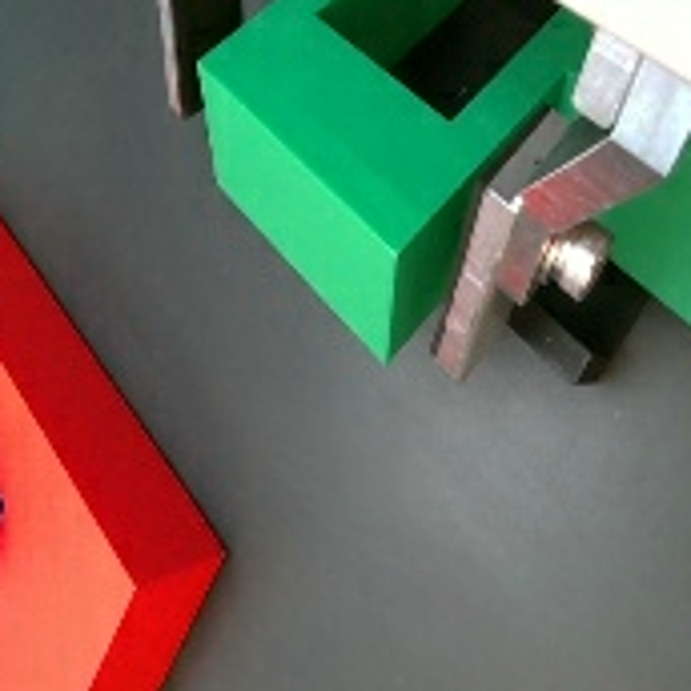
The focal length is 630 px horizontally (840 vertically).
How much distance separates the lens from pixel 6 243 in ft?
0.98

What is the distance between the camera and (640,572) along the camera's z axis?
186mm

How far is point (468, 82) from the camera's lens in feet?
0.67

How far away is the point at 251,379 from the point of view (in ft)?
0.80

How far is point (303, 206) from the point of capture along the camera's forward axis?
137 millimetres

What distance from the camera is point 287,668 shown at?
0.23 metres

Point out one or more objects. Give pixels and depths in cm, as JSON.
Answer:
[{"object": "red board", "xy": [62, 468], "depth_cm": 21.5}]

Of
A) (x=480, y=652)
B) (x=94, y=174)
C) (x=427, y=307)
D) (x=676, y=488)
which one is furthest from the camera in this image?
(x=94, y=174)

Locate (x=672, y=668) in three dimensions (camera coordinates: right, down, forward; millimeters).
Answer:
(89, 66, 182)

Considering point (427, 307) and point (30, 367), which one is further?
point (30, 367)

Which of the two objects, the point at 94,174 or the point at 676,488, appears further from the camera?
the point at 94,174

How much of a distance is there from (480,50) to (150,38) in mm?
152

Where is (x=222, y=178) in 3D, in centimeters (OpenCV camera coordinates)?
(-3.2, -3.3, 16.2)

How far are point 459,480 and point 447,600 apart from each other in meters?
0.03

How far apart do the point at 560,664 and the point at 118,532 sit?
144 millimetres

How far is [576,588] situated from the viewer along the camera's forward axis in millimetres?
193

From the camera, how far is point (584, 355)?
0.15m
